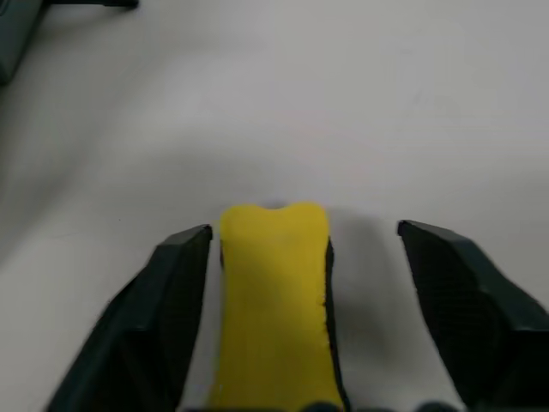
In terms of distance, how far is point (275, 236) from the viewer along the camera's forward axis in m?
0.100

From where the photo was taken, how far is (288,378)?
7.9 cm

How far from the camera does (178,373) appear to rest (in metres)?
0.071

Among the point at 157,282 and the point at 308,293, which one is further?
the point at 308,293

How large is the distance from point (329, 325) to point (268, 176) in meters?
0.059

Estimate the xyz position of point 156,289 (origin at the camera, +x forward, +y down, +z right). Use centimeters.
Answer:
(6.5, 1.6, -2.2)

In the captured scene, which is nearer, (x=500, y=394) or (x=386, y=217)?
(x=500, y=394)

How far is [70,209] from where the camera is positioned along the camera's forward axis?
0.424 feet

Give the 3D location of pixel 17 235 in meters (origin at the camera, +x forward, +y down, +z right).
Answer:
(0.125, 0.011, -0.094)

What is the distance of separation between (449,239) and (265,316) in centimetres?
4.9

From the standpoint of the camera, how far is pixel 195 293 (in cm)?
8.3

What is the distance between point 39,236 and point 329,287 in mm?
107

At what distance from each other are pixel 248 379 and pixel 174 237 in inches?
1.53

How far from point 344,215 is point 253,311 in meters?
0.049

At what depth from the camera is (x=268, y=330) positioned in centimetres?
8.6

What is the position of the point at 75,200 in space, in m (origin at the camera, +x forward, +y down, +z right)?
(0.131, -0.002, -0.076)

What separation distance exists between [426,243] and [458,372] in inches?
1.19

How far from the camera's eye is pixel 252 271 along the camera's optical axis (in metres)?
0.095

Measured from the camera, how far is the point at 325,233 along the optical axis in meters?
0.101

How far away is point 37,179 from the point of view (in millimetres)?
133
